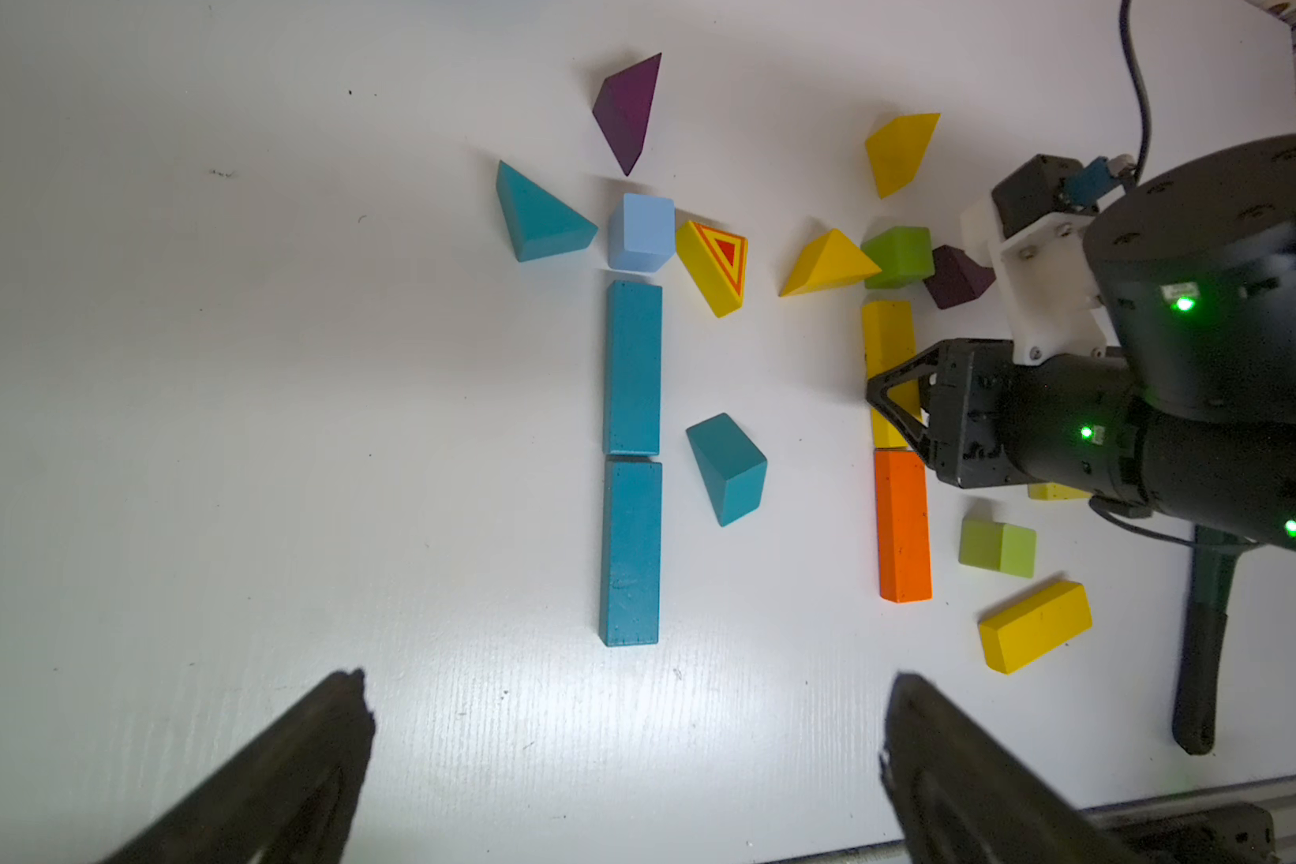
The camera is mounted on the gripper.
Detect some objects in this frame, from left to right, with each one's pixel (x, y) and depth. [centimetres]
- teal plastic object: [539, 225], 26.5 cm
- dark purple block: [622, 106], 28.6 cm
- teal rectangular block: [630, 606], 27.6 cm
- teal rectangular block: [632, 395], 28.7 cm
- light blue cube: [642, 231], 28.1 cm
- yellow rectangular block: [716, 260], 29.6 cm
- teal plastic object: [732, 469], 29.1 cm
- yellow triangular block: [833, 260], 32.2 cm
- yellow triangular block: [897, 151], 35.0 cm
- orange rectangular block: [902, 523], 33.7 cm
- green cube: [904, 255], 33.6 cm
- green cube: [1001, 547], 34.1 cm
- yellow rectangular block: [1016, 637], 35.8 cm
- black tool handle: [1193, 718], 40.6 cm

